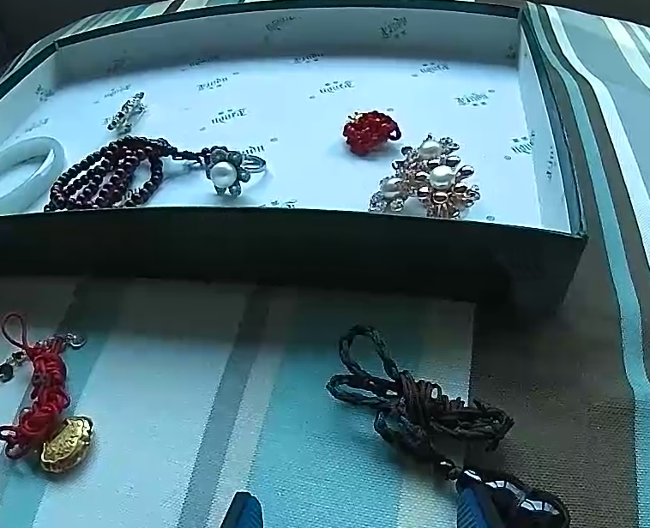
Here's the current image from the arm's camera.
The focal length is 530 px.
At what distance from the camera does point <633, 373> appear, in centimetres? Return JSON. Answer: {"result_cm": 14.1}
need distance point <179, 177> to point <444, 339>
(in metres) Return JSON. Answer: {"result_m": 0.145}
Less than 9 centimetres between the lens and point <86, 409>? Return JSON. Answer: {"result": false}
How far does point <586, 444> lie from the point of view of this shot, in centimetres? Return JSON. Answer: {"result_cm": 12.7}
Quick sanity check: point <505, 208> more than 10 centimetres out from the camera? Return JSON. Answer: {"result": true}
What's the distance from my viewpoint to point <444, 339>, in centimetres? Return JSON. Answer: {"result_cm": 15.8}
